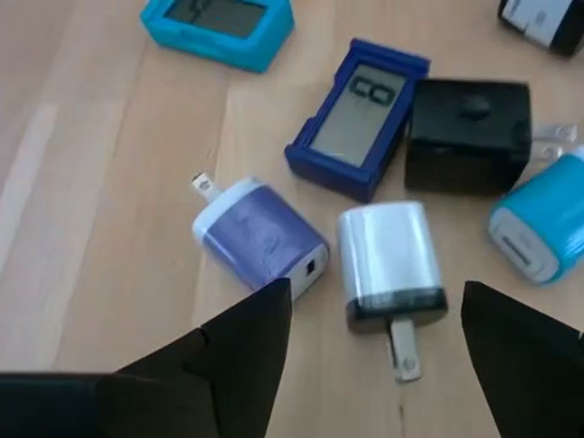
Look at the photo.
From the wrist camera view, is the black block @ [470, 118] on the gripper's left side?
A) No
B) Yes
A)
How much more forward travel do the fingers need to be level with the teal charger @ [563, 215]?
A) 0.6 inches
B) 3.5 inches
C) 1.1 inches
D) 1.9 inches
A)
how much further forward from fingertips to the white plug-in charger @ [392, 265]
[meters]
0.008 meters.
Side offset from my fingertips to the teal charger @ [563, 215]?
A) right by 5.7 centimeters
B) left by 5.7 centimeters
A)
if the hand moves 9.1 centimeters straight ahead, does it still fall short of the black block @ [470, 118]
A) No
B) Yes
A)
